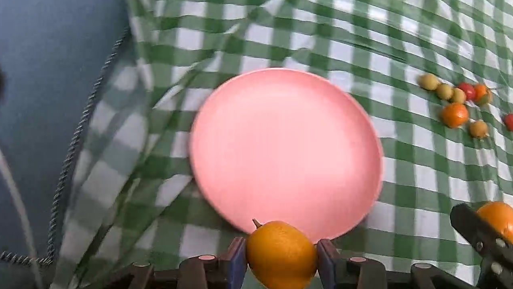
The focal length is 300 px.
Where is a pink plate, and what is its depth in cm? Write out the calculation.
Position in the image: (283, 146)
Edges: (190, 139), (382, 167)
Apparent size = sqrt((382 - 190)**2 + (167 - 139)**2) = 194 px
Physical size ~ 19.9 cm
Depth = focal length * physical size / apparent size = 300 * 19.9 / 194 = 30.8 cm
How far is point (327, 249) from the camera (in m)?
0.124
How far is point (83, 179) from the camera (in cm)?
22.6
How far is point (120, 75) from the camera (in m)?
0.286
